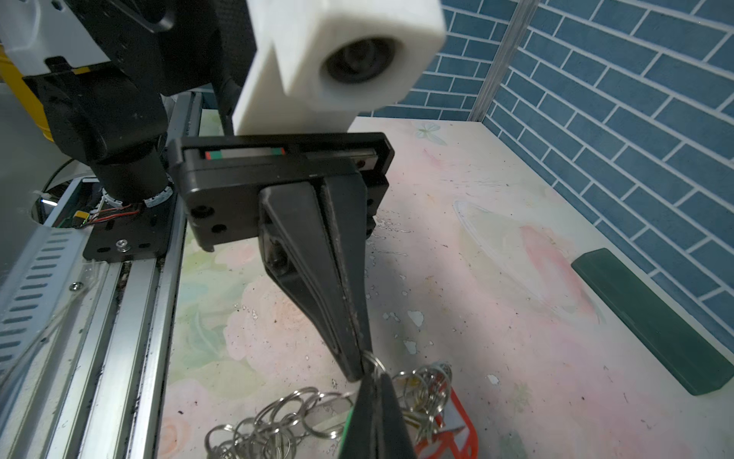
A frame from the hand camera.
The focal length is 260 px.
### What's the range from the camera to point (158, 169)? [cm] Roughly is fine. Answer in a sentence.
The camera sees point (158, 169) at a depth of 31 cm.

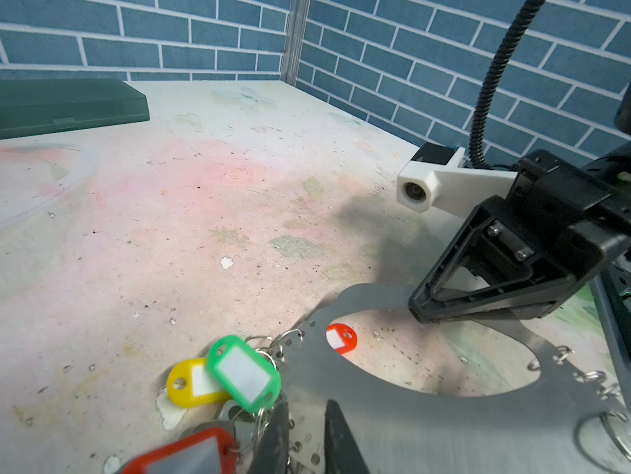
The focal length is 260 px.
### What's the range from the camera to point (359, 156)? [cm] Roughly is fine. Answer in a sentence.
The camera sees point (359, 156) at a depth of 47 cm.

